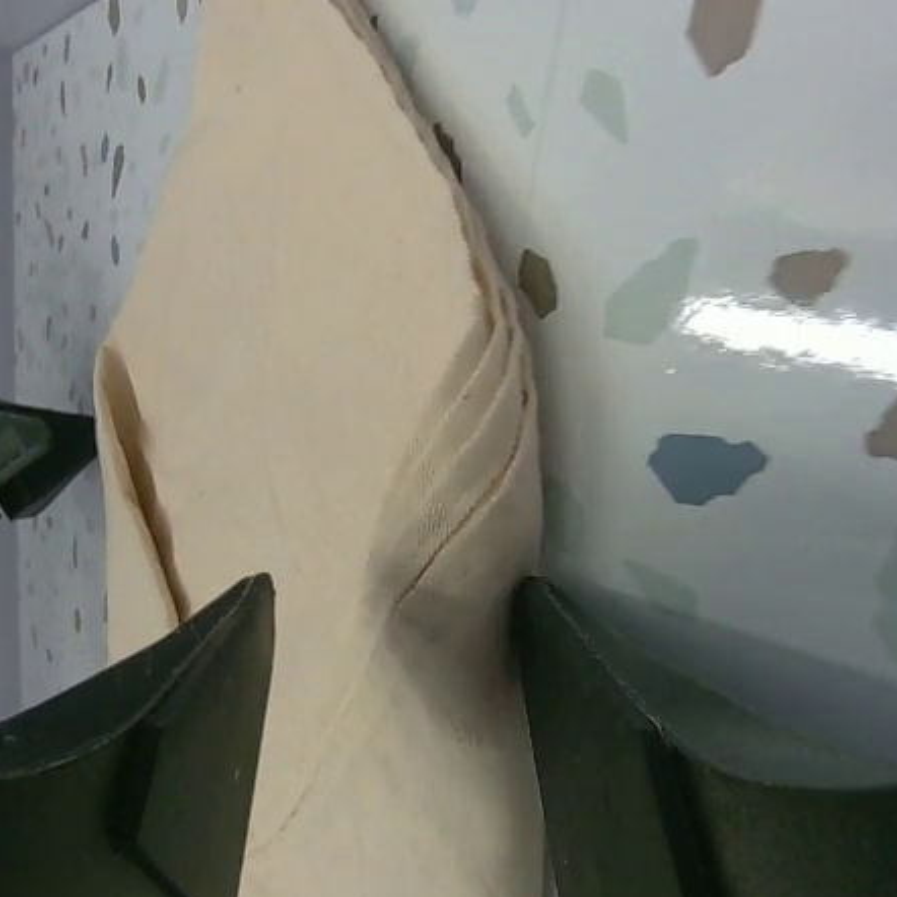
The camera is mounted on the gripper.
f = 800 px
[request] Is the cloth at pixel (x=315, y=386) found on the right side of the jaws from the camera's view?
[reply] No.
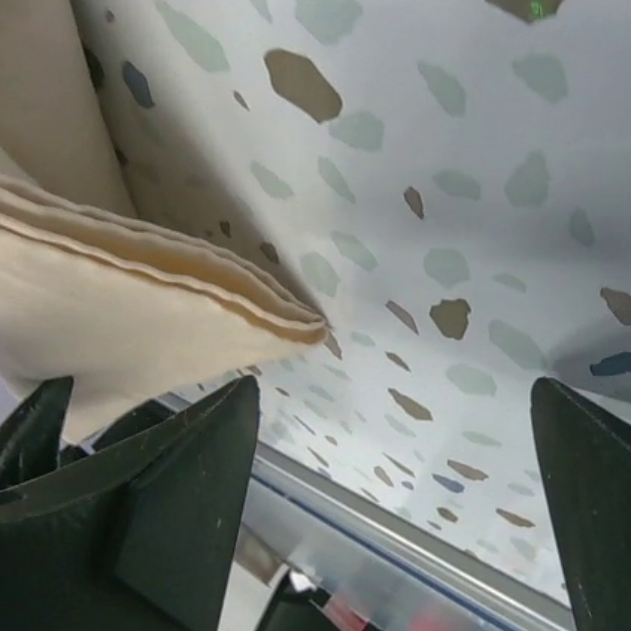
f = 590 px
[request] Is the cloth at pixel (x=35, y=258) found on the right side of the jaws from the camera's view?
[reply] No.
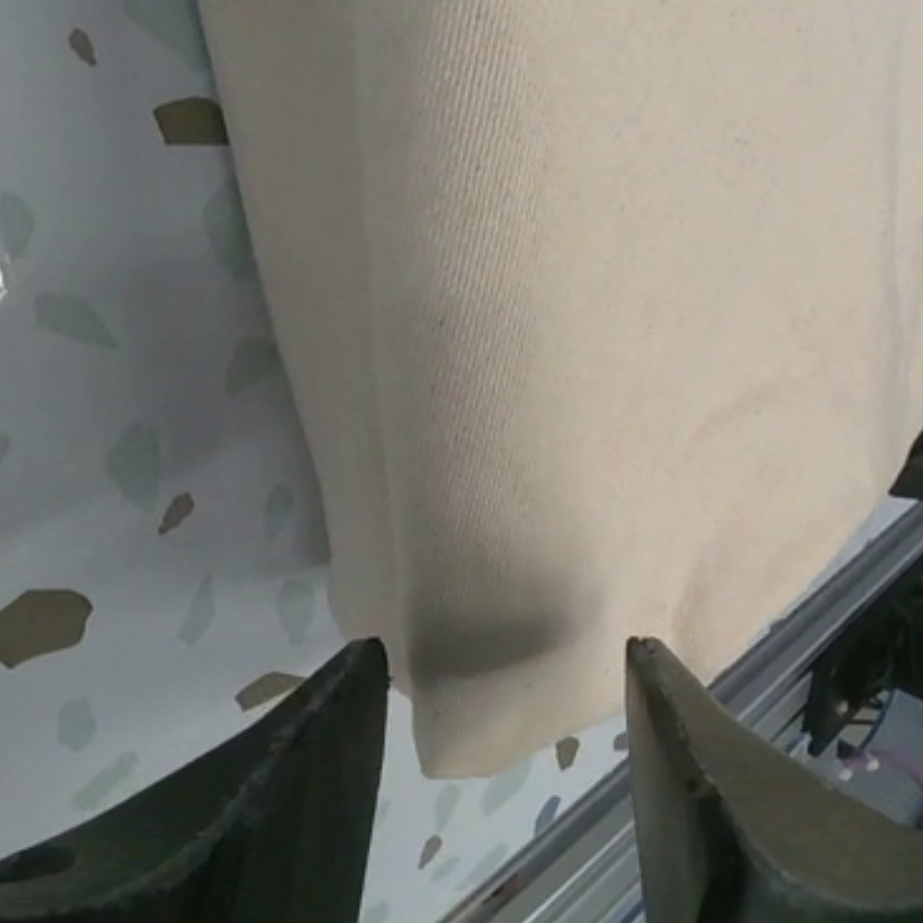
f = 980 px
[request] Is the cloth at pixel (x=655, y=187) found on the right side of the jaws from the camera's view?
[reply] Yes.
